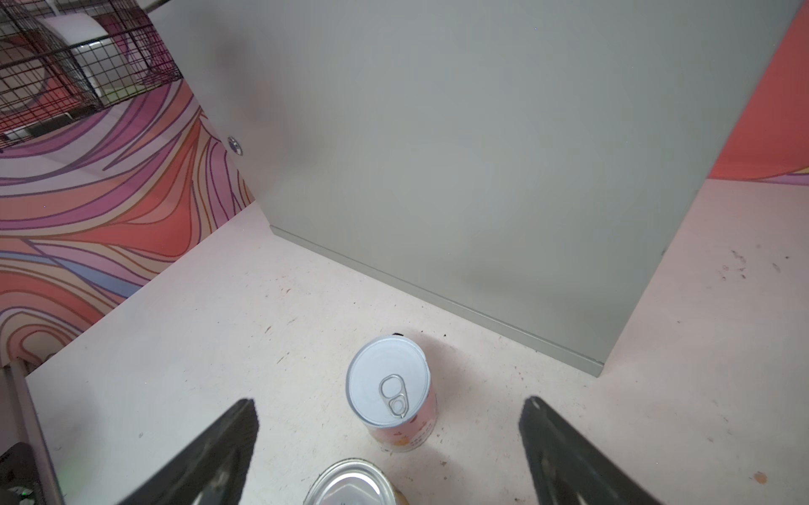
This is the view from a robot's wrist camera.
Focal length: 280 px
How wide should I open the fingers to get around the pink can at pixel (388, 387)? Measure in mm. Just the number.
Answer: 69
The counter at pixel (211, 354) and the pink can at pixel (388, 387): which one is nearer to the camera?
Answer: pink can
The colourful can at pixel (350, 483) and the counter at pixel (211, 354): distance? Measure in mm. Just the number.
Answer: 291
